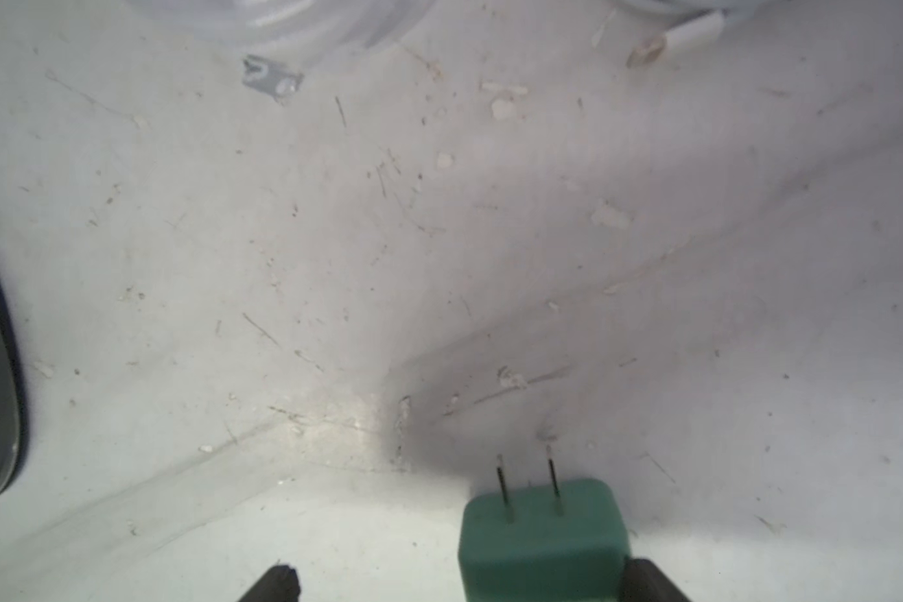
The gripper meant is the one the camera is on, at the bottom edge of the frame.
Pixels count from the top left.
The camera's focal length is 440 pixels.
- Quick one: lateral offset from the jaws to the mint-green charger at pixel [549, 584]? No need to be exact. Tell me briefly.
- It comes to 2 cm to the right.
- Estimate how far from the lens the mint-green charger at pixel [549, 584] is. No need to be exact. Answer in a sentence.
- The camera is 10 cm from the mint-green charger at pixel [549, 584].
